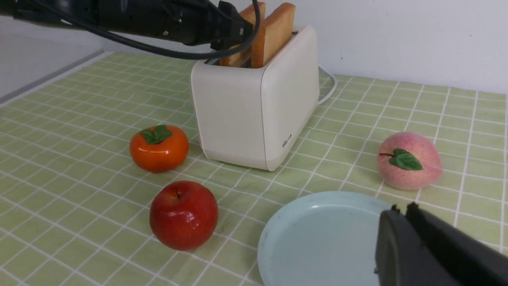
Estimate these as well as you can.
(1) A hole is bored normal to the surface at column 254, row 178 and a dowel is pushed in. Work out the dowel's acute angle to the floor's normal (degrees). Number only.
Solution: 0
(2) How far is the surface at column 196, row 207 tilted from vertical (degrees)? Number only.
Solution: 49
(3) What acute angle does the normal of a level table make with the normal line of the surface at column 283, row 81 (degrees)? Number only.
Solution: 87
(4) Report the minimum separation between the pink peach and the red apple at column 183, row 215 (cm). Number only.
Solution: 21.5
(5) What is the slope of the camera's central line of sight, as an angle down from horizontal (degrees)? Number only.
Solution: 33
